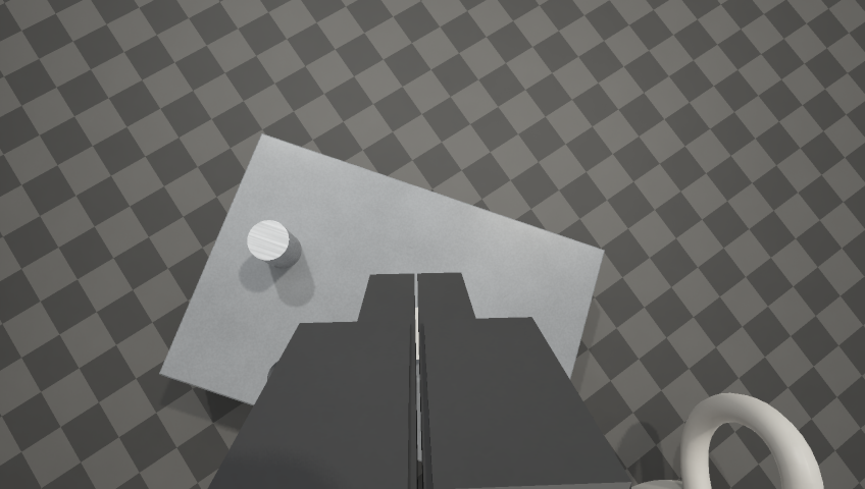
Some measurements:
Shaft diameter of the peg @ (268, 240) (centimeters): 1.3 cm
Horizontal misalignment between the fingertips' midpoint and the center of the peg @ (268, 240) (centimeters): 5.3 cm
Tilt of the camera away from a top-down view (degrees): 11 deg
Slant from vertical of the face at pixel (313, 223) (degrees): 90 deg
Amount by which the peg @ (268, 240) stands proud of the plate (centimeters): 2.2 cm
